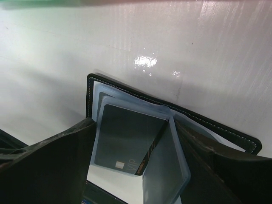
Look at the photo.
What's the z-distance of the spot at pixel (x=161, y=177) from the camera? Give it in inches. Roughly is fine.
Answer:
approximately 5 in
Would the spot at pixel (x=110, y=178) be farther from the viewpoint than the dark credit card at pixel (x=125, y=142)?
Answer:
yes
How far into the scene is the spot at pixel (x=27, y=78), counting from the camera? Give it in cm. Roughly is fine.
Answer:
approximately 22 cm
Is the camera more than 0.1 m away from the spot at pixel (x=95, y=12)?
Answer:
yes
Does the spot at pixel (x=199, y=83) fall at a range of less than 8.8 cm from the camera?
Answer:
no
